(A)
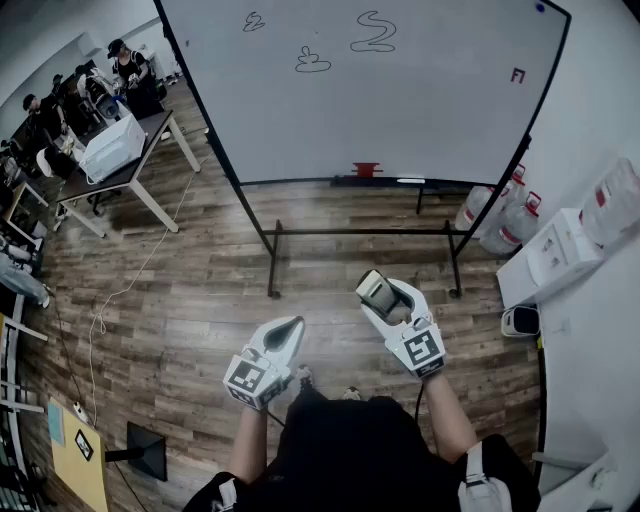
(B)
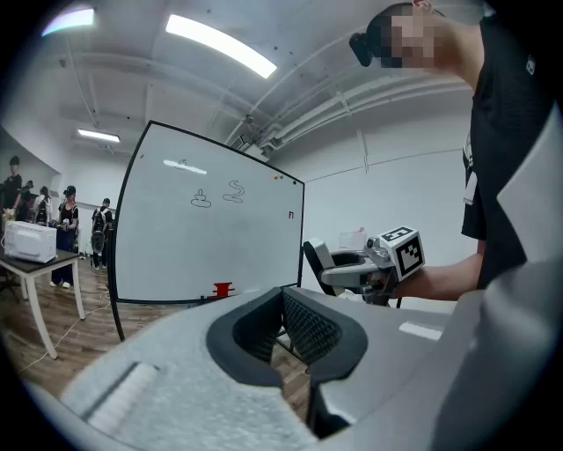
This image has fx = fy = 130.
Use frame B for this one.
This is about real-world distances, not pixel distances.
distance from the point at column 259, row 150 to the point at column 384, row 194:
95 in
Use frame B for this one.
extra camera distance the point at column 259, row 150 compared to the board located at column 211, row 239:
75 in
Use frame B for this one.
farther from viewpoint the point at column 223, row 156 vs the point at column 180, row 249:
The point at column 223, row 156
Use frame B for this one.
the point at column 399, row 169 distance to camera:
47 in
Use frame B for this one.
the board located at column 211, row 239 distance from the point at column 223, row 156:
19 in
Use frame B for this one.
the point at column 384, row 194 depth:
50 in
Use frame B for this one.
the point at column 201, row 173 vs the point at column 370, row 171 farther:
The point at column 370, row 171
